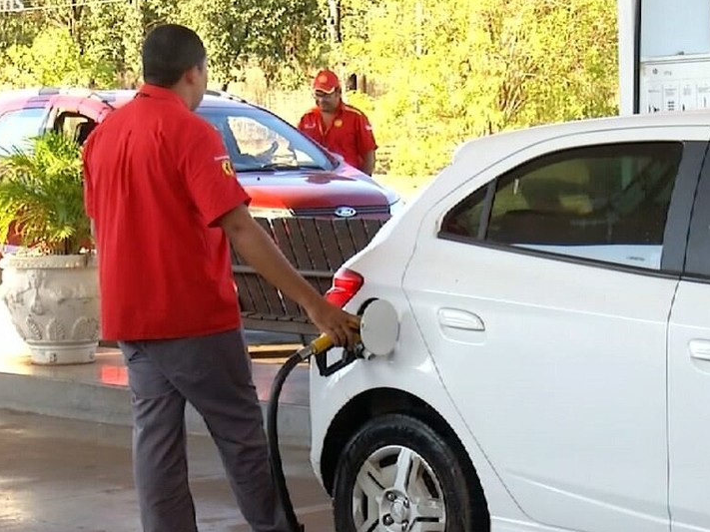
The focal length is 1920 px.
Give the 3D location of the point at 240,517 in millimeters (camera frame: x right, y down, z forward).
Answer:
(-518, 1135, 8652)

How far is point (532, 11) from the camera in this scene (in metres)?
40.2

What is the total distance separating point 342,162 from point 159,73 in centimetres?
943

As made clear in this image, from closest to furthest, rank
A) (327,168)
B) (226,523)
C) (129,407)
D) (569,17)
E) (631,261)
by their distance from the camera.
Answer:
(631,261)
(226,523)
(129,407)
(327,168)
(569,17)

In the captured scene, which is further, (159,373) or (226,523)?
(226,523)

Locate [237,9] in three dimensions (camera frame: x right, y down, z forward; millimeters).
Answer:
(-3187, -6940, 52048)

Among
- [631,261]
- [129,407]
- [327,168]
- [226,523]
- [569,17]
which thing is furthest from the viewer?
[569,17]

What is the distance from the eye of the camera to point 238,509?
29.1 ft

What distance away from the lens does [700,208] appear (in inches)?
236

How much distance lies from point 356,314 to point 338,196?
8.46 m

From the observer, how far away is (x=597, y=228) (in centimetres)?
627

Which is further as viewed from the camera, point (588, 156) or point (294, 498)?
point (294, 498)

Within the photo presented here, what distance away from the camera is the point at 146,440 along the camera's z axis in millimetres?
6986

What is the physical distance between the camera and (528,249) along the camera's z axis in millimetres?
6415

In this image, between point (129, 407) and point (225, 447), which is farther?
point (129, 407)

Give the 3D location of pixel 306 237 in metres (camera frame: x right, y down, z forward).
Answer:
(-0.32, -0.19, 12.58)

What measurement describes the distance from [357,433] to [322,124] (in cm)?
1028

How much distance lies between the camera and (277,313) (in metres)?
12.9

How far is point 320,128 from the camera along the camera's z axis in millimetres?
16921

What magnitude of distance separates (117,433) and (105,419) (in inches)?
19.0

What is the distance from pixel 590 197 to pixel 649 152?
10.2 inches

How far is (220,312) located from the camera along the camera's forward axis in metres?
6.86

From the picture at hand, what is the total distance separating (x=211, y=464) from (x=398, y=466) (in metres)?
3.63
